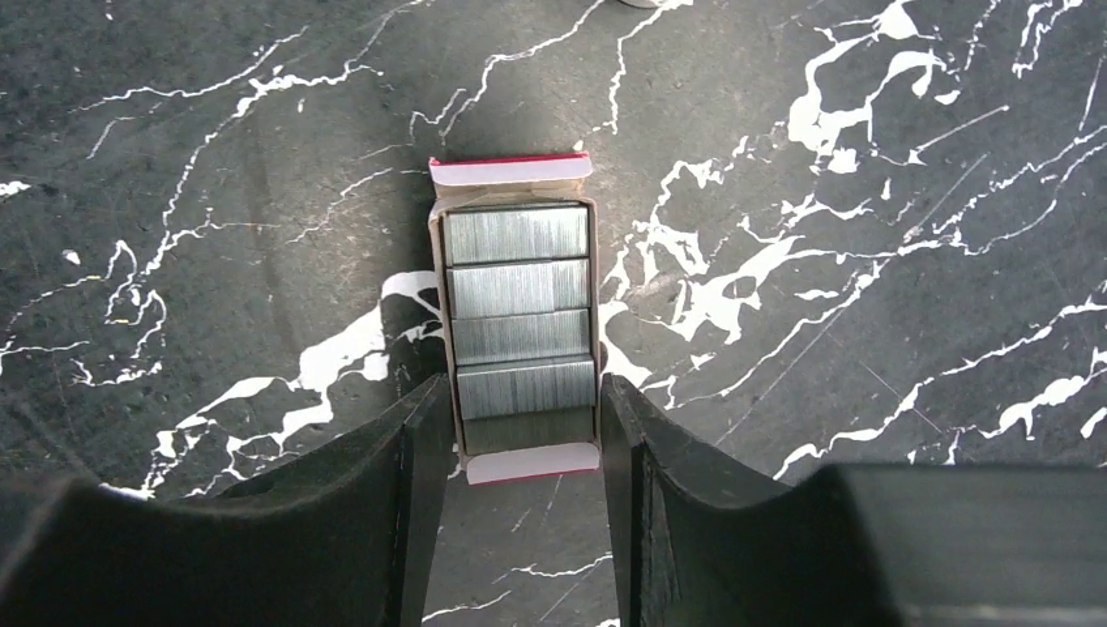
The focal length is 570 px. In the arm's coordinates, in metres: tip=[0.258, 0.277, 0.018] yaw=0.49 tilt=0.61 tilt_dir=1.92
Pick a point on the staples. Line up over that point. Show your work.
Staples: pixel (517, 314)
Where the gripper would land: (524, 386)
Offset right in the picture ≈ -0.003 m
Offset up in the picture ≈ 0.021 m
Picture right, in the arm's axes = (cos(yaw), sin(yaw)) = (cos(0.49), sin(0.49)) = (0.882, 0.471)
Picture up, in the arm's axes = (-sin(yaw), cos(yaw)) = (-0.471, 0.882)
Move = offset right · picture right + offset up · picture up = -0.003 · (0.882, 0.471) + 0.021 · (-0.471, 0.882) = (-0.013, 0.017) m
New position = tip + move = (0.258, 0.277) + (-0.013, 0.017) = (0.245, 0.294) m
Length of the move = √((-0.013)² + 0.017²) = 0.021 m
Lined up before moving (within 0.02 m)? 0.021 ≥ 0.02, so no
